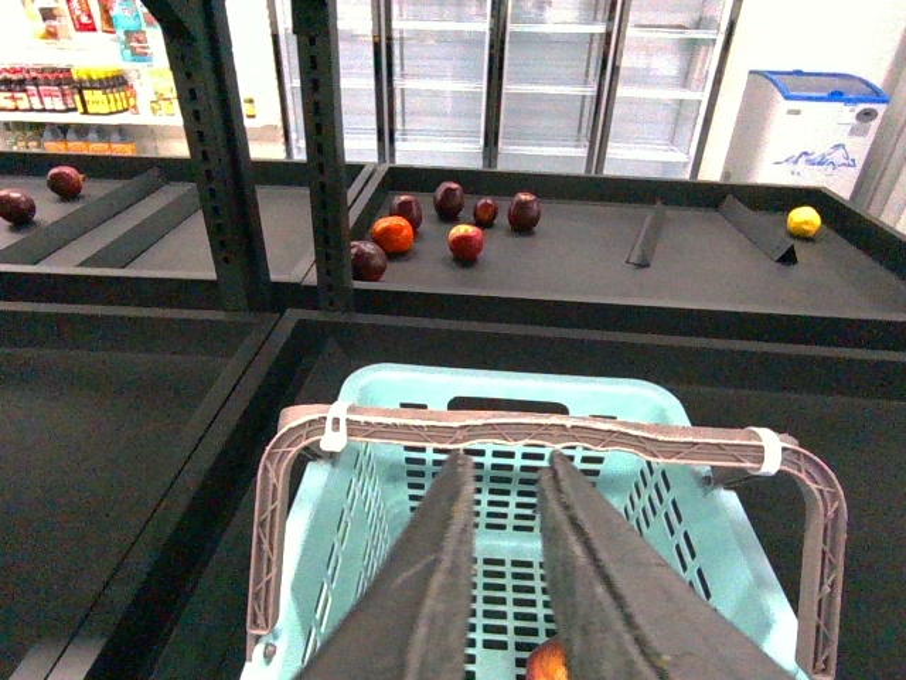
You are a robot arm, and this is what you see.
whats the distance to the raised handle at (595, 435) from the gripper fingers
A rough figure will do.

Distance is 17 centimetres.

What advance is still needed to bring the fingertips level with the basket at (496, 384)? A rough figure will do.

Something like 32 centimetres.

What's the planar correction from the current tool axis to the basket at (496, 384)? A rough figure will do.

The alignment correction needed for the basket at (496, 384) in the gripper's frame is 3 centimetres to the right and 20 centimetres down.

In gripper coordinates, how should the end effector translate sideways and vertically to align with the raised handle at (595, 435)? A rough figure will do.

Move the gripper 6 centimetres to the right and 10 centimetres down.

